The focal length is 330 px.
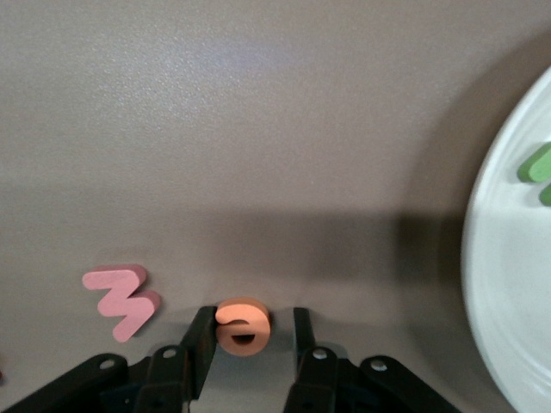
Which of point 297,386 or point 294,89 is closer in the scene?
point 297,386

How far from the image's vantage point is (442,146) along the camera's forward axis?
0.471 feet

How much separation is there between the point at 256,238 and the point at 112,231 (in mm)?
66

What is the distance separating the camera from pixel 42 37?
0.460 ft

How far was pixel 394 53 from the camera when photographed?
0.139 meters

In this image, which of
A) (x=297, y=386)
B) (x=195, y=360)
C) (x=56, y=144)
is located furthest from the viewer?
(x=56, y=144)

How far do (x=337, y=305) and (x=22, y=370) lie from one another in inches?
6.16

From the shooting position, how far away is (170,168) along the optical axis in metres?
0.147

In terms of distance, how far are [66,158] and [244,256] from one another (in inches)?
3.56

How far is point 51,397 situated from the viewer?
95mm

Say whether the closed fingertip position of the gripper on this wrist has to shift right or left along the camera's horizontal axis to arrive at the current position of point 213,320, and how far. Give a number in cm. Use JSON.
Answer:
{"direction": "left", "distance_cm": 1.8}

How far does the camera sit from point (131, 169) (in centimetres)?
14.8

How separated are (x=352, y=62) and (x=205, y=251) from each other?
4.13 inches

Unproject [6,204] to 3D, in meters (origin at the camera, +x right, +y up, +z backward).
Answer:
(-0.124, 0.002, -0.150)

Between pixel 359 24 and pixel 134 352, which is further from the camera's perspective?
pixel 134 352

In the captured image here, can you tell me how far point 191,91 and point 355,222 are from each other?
0.300 ft

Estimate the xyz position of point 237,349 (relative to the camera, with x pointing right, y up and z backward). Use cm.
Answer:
(-1.8, -6.4, -15.0)

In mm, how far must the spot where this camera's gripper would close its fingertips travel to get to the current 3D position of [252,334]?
15

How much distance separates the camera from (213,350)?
0.155m

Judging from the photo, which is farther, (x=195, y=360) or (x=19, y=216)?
(x=19, y=216)

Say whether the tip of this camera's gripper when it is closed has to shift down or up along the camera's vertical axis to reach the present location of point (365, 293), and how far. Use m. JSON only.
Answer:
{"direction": "up", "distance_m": 0.020}

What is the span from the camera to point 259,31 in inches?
5.47

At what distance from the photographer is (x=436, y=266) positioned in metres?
0.151

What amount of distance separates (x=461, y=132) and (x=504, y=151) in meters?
0.021

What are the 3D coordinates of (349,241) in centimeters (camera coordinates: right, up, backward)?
(3.3, -1.5, -15.1)

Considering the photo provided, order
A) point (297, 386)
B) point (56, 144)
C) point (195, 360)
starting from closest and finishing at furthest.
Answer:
point (297, 386), point (195, 360), point (56, 144)

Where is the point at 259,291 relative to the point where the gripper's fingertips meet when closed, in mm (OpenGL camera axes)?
(2, 21, 9)
